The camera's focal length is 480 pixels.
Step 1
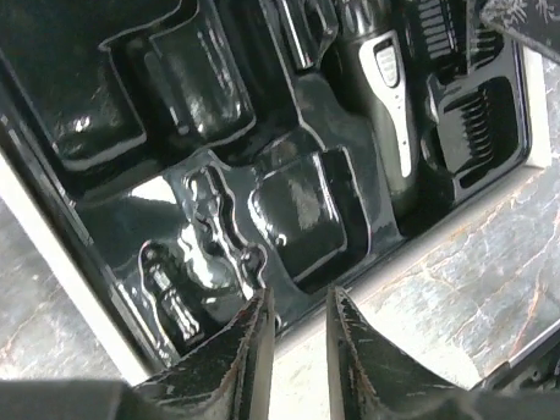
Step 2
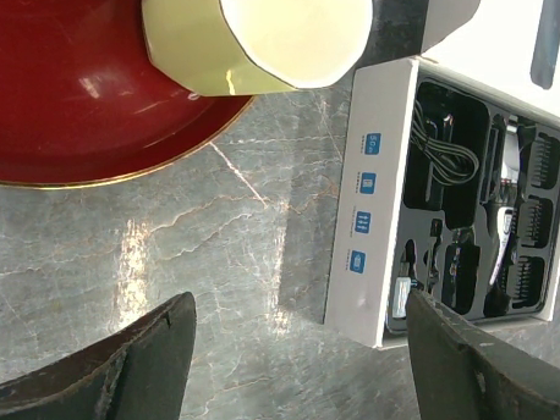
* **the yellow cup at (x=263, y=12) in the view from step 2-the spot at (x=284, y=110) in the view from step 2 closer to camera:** yellow cup at (x=263, y=12) in the view from step 2
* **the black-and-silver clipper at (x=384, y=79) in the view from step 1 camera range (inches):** 9
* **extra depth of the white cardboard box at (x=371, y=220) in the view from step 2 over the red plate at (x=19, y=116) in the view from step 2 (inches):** 4
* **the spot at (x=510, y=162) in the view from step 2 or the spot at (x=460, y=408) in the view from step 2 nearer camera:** spot at (x=460, y=408) in the view from step 2
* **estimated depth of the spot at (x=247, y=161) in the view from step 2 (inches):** 13
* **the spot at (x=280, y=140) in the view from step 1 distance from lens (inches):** 8
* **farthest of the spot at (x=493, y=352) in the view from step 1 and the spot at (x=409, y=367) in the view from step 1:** spot at (x=493, y=352) in the view from step 1
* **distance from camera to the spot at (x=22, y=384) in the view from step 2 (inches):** 3
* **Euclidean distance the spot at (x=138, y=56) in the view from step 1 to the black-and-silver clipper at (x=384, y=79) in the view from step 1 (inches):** 4
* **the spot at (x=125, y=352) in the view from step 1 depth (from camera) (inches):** 7
